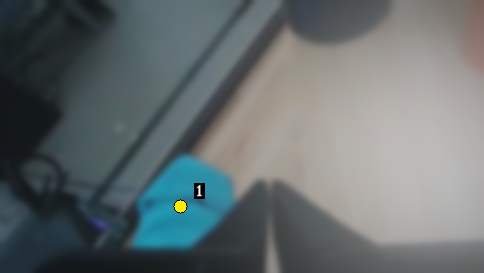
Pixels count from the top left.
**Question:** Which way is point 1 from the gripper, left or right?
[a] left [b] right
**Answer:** a

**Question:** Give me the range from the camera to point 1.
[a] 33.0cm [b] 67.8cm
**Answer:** a

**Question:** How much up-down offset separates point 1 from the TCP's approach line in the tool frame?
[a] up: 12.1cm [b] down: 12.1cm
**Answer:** b

